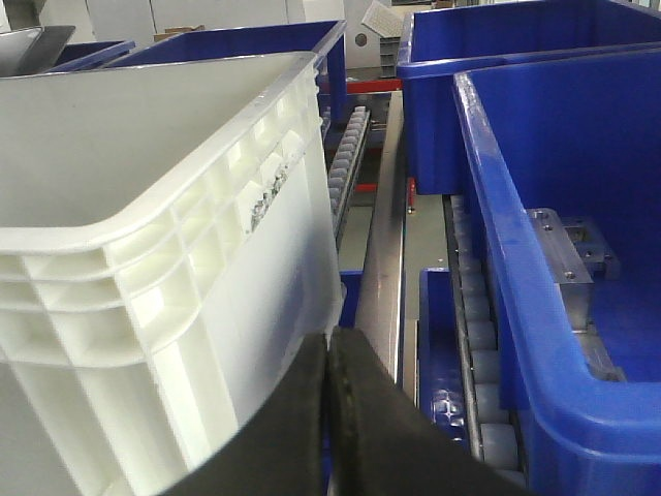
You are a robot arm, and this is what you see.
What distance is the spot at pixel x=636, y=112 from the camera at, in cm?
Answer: 54.0 cm
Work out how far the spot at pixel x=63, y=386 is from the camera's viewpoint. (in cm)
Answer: 21.7 cm
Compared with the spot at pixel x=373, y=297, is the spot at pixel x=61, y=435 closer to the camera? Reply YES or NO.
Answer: YES
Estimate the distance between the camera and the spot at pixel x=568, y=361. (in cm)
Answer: 17.2 cm
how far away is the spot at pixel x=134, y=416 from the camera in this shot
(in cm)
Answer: 22.0 cm
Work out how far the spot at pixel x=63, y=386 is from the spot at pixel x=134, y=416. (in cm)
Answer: 3.2 cm
